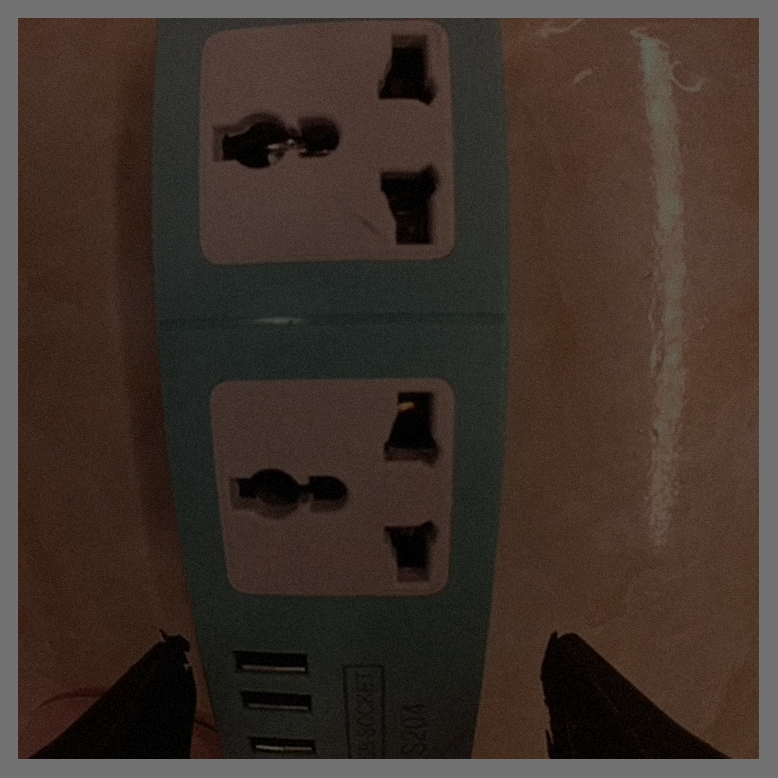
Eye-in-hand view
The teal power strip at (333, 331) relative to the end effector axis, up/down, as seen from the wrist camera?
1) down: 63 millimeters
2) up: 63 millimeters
2
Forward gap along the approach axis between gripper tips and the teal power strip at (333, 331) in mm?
5 millimeters
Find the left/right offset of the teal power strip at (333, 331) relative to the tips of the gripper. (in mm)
left: 5 millimeters
